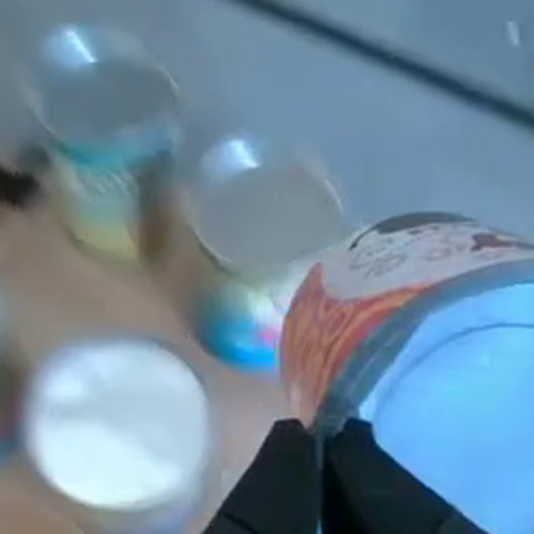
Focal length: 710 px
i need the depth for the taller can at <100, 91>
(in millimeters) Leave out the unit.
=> 319
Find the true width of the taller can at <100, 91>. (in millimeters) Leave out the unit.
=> 58
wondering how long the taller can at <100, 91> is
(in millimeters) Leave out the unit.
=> 102
